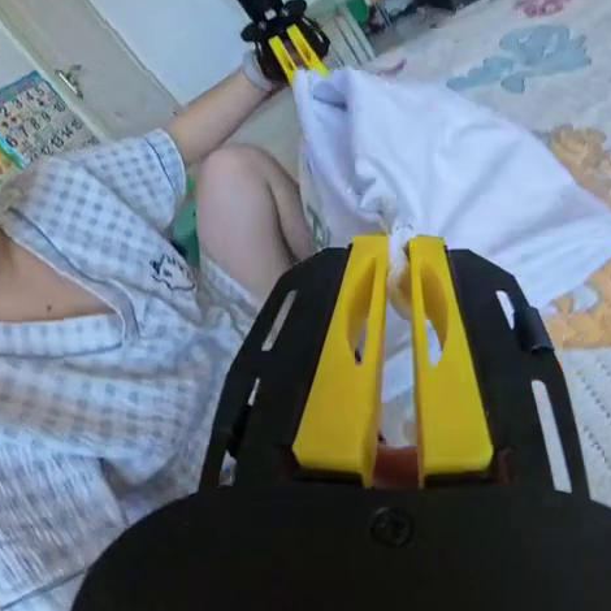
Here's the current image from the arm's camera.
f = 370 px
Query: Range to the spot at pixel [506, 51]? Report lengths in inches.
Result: 13
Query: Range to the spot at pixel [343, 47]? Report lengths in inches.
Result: 62
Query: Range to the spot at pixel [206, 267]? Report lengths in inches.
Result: 24
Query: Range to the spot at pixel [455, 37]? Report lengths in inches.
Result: 16
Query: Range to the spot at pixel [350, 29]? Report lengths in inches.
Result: 60
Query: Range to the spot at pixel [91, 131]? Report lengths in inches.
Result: 56
